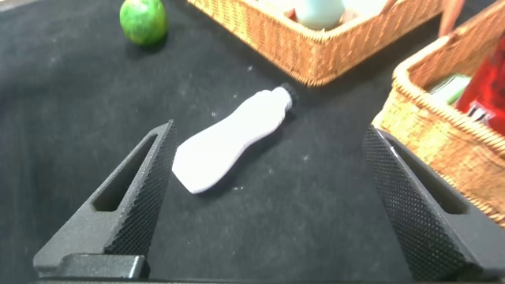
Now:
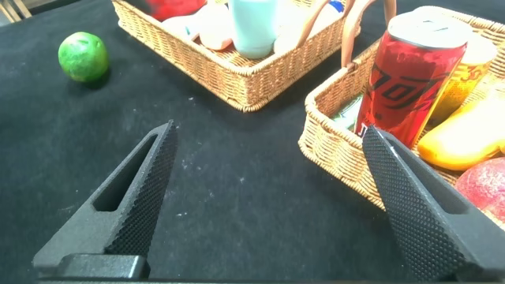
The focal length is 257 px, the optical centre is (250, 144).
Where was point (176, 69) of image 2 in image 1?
[234, 37]
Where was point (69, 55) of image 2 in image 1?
[130, 15]
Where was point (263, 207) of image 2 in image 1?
[329, 190]
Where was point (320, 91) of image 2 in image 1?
[413, 62]
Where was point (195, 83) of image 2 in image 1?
[254, 52]
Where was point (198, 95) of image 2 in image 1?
[258, 65]
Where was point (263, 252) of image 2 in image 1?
[329, 240]
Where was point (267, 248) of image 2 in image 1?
[333, 237]
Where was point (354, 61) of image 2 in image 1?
[457, 31]
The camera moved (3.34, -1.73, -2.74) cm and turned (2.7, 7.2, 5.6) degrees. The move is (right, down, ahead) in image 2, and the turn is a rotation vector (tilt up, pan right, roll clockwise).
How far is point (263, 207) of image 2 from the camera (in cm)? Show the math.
Match in image 1: (329, 190)
Lens distortion: small
With the camera's turn undone = (329, 190) rotated by (-2.7, -7.2, -5.6) degrees = (300, 195)
Shift in x = 300 - 263 = 37 px
Pixels from centre = 300 - 250 = 50 px
Depth = (focal length · move right - pixels from centre · move ahead) / shift = (257 · 3.34 - 50 · (-2.74)) / 37 = (858.38 - (-137)) / 37 = 995.38 / 37 = 26.9 cm
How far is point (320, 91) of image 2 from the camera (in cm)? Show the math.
Match in image 1: (413, 62)
Lens distortion: small
With the camera's turn undone = (413, 62) rotated by (-2.7, -7.2, -5.6) degrees = (362, 67)
Shift in x = 362 - 320 = 42 px
Pixels from centre = 362 - 250 = 112 px
Depth = (focal length · move right - pixels from centre · move ahead) / shift = (257 · 3.34 - 112 · (-2.74)) / 42 = (858.38 - (-306.88)) / 42 = 1165.26 / 42 = 27.7 cm
